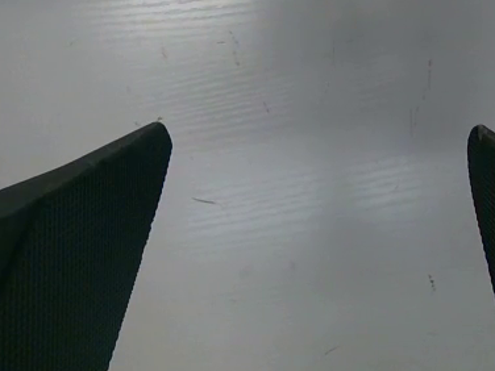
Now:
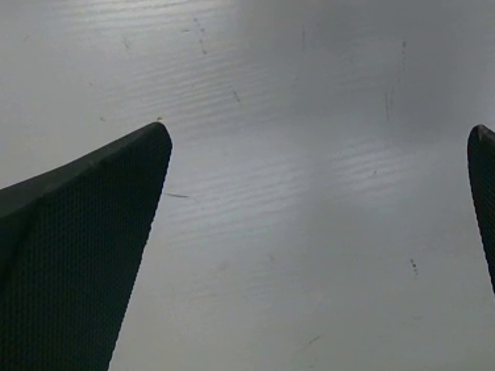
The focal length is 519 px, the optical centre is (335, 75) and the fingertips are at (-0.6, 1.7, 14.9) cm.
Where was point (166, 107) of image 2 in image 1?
[198, 114]
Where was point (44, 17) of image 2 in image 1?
[88, 25]
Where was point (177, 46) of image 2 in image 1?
[211, 57]
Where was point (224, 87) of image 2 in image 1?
[254, 98]
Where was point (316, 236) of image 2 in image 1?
[337, 247]
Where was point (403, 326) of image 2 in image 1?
[419, 341]
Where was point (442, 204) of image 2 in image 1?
[461, 221]
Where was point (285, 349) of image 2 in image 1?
[301, 358]
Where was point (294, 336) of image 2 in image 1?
[311, 346]
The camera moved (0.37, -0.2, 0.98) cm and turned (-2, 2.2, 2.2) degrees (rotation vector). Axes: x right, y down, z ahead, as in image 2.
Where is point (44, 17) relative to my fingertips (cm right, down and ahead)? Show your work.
In image 1: (88, 25)
Lens distortion: small, but there's too little parallax to triangulate reliably
Depth by eye ≈ 26.0 cm
Right of the camera ≈ -14.8 cm
Down from the camera ≈ -2.9 cm
From the fingertips = (right, down, depth) − fingertips = (-14.8, -2.9, 26.0) − (-0.6, 1.7, 14.9) = (-14.2, -4.6, 11.1) cm
Between the fingers? no
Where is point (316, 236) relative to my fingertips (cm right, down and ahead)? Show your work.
In image 1: (337, 247)
Lens distortion: small
Corrected for the turn = (337, 247) rotated by (2, -2.2, -2.2) degrees = (323, 227)
Shift in y = 227 − 236 = -9 px, too small to triangulate
Depth by eye ≈ 30.1 cm
Right of the camera = (x − centre x) × depth / focal length = (316 − 335) × 30.1 / 519 = -1.1 cm
Down from the camera = (y − centre y) × depth / focal length = (236 − 75) × 30.1 / 519 = 9.3 cm
From the fingertips = (right, down, depth) − fingertips = (-1.1, 9.3, 30.1) − (-0.6, 1.7, 14.9) = (-0.5, 7.6, 15.2) cm
Between the fingers? no
